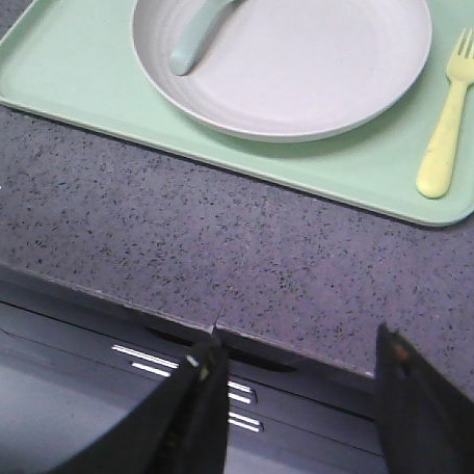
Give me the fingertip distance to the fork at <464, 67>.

14.0 inches

